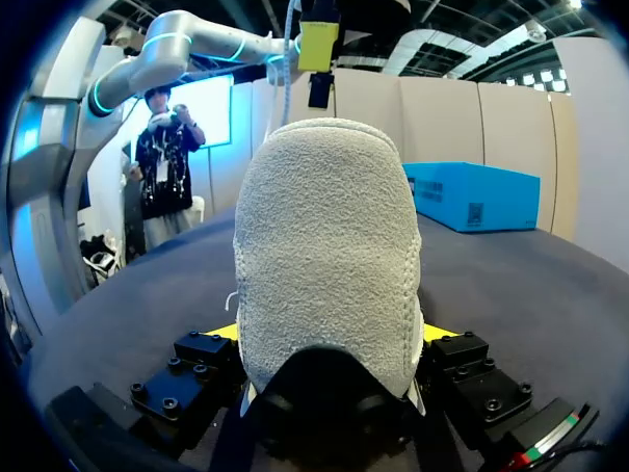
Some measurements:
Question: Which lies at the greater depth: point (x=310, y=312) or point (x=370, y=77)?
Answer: Point (x=370, y=77)

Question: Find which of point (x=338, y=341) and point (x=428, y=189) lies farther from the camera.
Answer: Point (x=428, y=189)

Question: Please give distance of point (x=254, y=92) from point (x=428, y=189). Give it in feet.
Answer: ~6.6 feet

